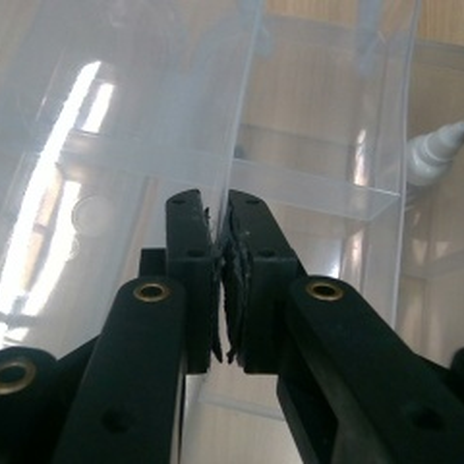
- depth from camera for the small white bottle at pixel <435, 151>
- 24.4 centimeters
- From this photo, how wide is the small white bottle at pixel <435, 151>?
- 2.8 centimeters
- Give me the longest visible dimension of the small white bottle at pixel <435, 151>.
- 4.6 centimeters
